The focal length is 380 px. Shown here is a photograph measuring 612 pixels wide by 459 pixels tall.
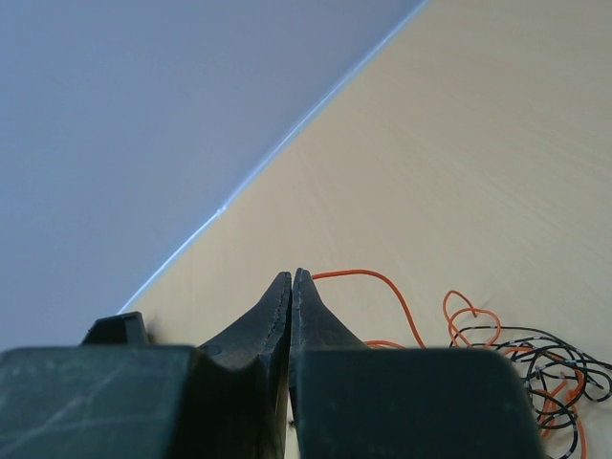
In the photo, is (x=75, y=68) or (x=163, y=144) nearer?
(x=75, y=68)

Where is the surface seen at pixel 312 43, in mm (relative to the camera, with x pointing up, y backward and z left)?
(295, -587, -7)

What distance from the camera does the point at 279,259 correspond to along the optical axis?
47.2 centimetres

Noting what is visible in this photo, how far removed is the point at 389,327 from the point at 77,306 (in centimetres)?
72.5

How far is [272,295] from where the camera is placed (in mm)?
115

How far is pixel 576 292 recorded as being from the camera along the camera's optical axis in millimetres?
226

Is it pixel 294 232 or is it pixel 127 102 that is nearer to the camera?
pixel 294 232

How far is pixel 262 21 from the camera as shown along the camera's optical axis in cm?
55.3

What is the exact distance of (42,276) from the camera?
0.72 m

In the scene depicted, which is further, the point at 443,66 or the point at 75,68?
the point at 75,68

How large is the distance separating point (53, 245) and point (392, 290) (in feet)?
2.13

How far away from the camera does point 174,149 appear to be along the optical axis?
63.4 centimetres

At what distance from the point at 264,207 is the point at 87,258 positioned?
394 mm

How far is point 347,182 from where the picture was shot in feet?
1.50

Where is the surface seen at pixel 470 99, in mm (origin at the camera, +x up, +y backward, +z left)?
(134, -380, -165)

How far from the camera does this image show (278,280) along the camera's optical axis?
0.437 feet

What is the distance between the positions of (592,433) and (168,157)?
0.63m
